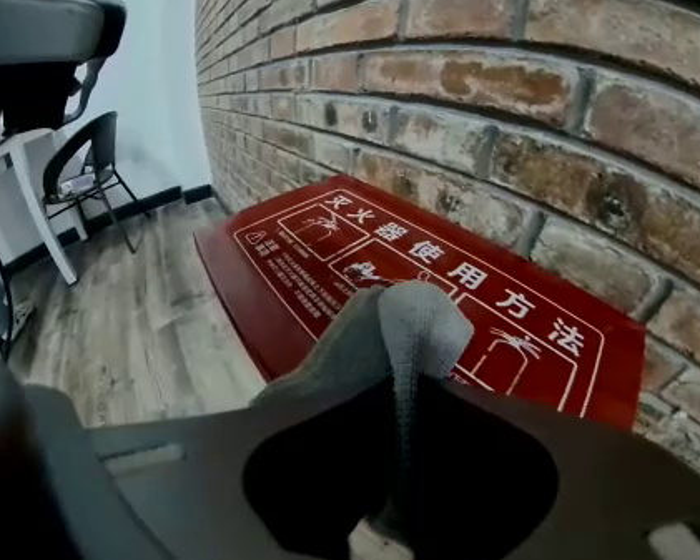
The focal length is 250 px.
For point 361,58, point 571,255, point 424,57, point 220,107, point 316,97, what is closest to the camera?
point 571,255

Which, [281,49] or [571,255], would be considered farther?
[281,49]

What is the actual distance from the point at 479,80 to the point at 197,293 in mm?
1094

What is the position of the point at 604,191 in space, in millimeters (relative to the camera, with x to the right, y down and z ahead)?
(174, -60, 110)

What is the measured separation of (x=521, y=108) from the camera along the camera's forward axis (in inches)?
5.28

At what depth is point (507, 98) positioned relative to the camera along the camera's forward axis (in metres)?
0.138

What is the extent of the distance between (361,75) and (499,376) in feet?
1.088

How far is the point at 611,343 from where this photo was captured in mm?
104

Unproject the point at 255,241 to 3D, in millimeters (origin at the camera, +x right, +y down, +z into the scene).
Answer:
(-83, -32, 216)

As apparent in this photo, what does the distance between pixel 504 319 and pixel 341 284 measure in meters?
0.107

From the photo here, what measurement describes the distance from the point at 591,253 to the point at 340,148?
0.336 meters

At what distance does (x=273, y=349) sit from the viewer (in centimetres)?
14.2

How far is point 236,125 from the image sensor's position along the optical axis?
712 millimetres

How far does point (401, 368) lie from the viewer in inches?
3.79

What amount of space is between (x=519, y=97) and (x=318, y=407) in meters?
0.229

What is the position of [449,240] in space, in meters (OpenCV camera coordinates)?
(0.081, -0.033, 0.191)

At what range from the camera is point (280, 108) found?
17.29 inches

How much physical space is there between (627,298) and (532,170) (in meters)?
0.132

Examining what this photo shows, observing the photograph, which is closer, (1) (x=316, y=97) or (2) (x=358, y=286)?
(2) (x=358, y=286)

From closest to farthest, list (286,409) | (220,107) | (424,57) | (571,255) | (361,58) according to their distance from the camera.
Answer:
(286,409) < (571,255) < (424,57) < (361,58) < (220,107)

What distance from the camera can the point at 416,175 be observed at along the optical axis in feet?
0.817

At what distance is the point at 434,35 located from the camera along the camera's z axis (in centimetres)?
15.6

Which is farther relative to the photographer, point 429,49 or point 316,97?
point 316,97
